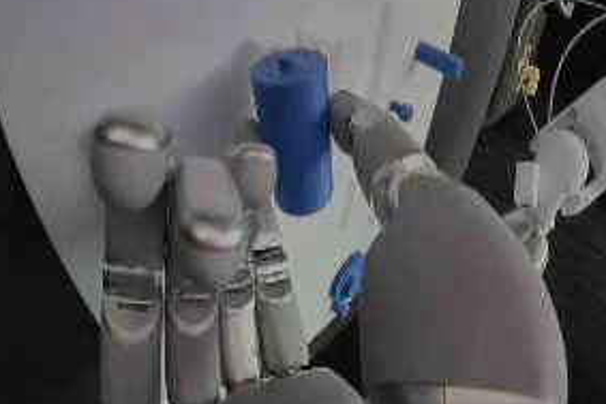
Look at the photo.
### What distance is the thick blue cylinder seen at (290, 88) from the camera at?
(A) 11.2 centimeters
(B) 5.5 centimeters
(A) 11.2 centimeters

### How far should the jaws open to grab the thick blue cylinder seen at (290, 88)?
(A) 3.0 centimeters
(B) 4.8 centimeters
(A) 3.0 centimeters

